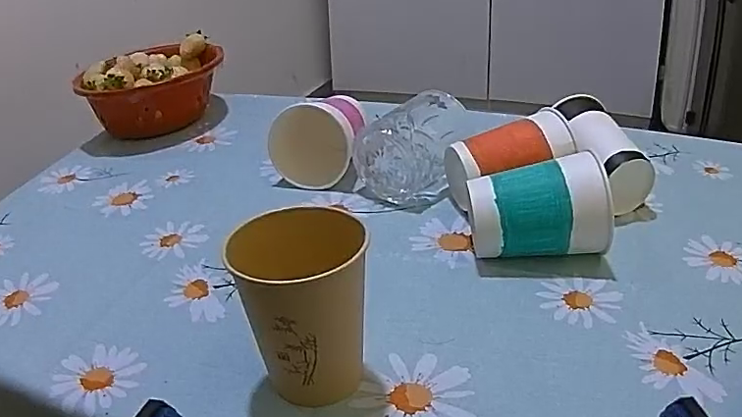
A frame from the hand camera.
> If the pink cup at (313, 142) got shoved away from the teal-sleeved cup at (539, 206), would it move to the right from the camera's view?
No
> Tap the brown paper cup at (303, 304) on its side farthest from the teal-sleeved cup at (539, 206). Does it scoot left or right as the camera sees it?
Right
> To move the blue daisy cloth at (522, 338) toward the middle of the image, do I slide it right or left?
Left
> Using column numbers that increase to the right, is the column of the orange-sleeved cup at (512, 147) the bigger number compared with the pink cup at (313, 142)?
Yes
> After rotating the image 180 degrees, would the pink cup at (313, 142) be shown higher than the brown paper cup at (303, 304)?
No
